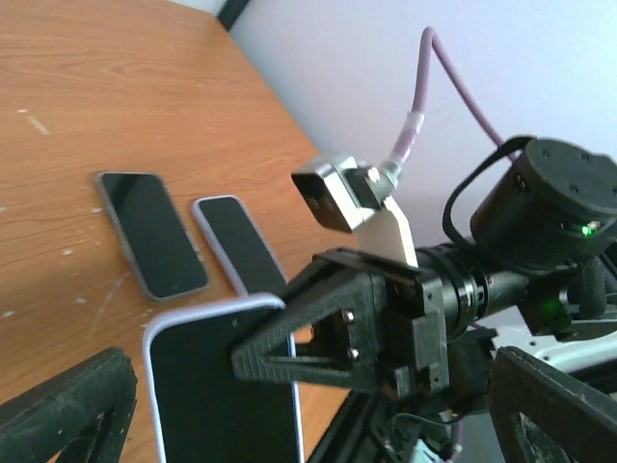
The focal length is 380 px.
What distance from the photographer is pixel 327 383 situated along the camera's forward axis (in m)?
0.20

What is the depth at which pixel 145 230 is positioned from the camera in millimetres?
376

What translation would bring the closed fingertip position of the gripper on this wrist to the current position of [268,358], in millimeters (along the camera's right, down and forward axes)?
(-20, 29, 96)

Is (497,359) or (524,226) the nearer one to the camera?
(497,359)

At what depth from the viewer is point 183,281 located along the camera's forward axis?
0.37 m

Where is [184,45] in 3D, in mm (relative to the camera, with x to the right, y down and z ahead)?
(-208, -321, 644)

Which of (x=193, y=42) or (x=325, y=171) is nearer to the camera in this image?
(x=325, y=171)

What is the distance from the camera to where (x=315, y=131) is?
80.6 centimetres

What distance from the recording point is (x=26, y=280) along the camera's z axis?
291 millimetres

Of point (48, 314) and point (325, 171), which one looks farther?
point (48, 314)

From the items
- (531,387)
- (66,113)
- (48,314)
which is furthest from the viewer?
(66,113)

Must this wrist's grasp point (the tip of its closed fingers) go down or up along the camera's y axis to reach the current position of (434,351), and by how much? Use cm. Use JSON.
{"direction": "down", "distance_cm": 2.4}

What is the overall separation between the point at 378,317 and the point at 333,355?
0.121ft

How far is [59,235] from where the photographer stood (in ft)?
1.07

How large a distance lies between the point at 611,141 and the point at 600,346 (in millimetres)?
366

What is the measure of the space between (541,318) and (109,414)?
264 mm

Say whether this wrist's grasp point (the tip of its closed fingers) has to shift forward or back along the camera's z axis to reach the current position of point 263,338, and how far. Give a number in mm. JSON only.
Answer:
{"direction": "forward", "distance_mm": 92}

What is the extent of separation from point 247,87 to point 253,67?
96mm

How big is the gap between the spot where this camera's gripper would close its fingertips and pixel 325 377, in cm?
10.9

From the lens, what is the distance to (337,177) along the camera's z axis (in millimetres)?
196

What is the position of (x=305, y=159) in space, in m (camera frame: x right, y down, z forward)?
(-0.001, -0.137, 0.711)

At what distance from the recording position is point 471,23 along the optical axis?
622mm

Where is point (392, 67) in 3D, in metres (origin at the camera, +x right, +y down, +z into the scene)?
(0.163, -0.309, 0.700)

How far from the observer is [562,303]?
0.780ft

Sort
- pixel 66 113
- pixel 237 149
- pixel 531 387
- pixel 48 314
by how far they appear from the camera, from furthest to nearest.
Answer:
1. pixel 237 149
2. pixel 66 113
3. pixel 48 314
4. pixel 531 387

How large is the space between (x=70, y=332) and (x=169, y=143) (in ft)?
0.90

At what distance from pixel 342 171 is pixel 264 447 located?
0.15m
